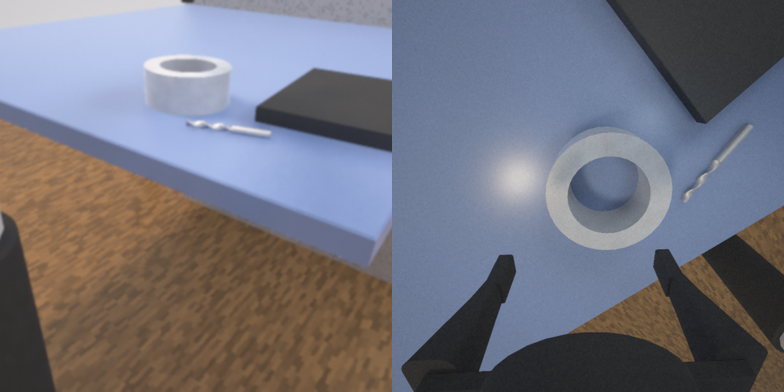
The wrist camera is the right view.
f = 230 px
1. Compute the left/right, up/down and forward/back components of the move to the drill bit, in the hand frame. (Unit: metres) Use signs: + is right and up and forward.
(0.143, 0.031, 0.118)
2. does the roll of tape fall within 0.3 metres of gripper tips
yes
